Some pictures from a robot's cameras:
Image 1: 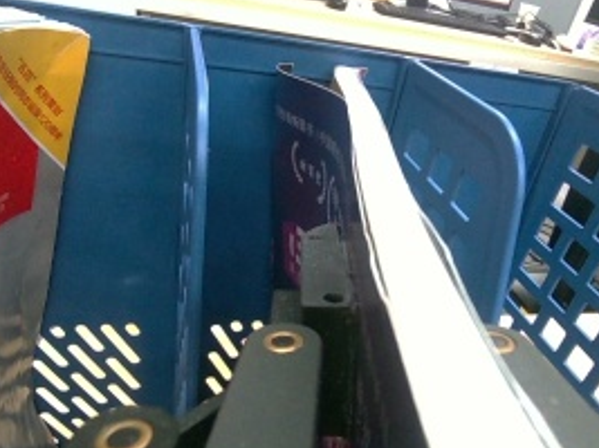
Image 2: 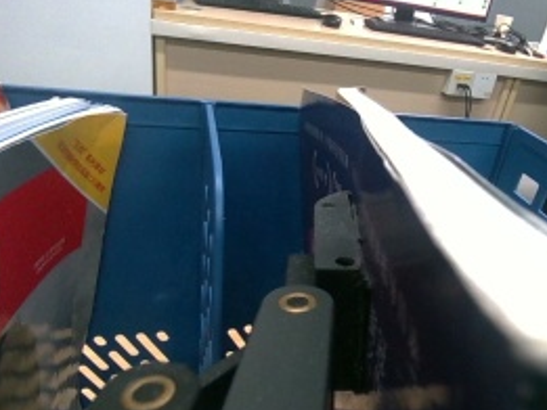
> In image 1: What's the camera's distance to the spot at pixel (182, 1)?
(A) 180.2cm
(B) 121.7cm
B
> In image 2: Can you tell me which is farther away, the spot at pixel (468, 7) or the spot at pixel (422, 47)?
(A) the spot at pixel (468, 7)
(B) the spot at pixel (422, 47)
A
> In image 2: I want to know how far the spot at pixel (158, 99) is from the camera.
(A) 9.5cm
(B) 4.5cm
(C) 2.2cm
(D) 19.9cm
D
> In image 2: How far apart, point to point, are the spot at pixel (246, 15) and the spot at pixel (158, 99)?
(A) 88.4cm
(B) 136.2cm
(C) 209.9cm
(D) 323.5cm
B
